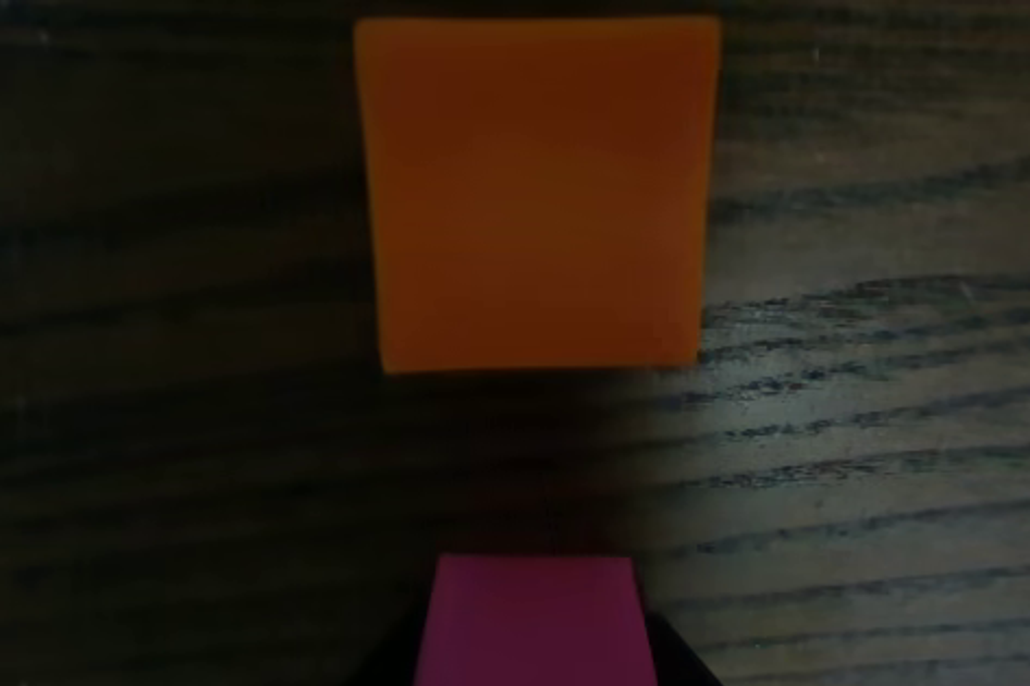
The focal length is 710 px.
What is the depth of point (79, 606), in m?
0.096
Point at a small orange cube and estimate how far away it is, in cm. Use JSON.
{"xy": [536, 118], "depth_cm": 5.2}
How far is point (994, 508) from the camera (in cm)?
9.6
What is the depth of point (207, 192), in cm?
7.8
